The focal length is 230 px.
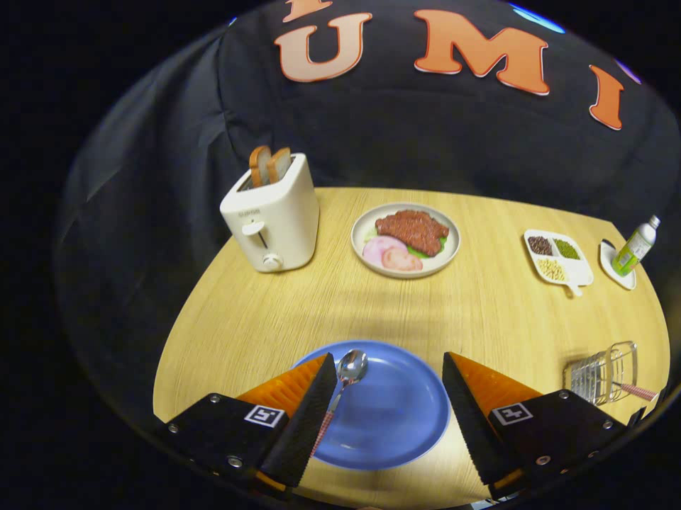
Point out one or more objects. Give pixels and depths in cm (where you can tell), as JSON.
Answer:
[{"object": "checked handle", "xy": [635, 391]}, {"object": "toaster", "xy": [273, 216], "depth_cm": 32.9}, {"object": "food plate", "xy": [405, 241], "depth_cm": 41.1}, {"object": "wire holder", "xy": [604, 372]}, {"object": "blue plate", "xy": [391, 414], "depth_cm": 20.8}]

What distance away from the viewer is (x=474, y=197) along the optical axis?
0.55 meters

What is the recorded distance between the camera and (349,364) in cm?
25.7

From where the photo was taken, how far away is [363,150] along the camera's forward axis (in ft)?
2.06

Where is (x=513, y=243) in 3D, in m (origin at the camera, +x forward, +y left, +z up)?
(0.388, -0.358, 0.033)

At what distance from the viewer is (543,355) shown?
0.675ft

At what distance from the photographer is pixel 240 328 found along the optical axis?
0.35 meters

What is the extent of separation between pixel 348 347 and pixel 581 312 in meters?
0.41

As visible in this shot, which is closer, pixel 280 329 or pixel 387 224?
pixel 280 329

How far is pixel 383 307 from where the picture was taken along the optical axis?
338 millimetres

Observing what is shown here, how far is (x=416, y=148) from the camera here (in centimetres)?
56.6

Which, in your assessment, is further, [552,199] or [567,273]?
[552,199]

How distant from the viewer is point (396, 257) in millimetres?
392

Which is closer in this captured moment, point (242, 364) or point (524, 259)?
point (242, 364)

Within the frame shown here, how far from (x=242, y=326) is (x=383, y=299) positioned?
24.0 centimetres

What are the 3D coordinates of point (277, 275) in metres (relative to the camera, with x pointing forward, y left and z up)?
(0.427, 0.121, -0.043)

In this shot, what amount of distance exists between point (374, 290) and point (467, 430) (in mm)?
304

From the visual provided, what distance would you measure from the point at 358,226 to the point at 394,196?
19.9 cm
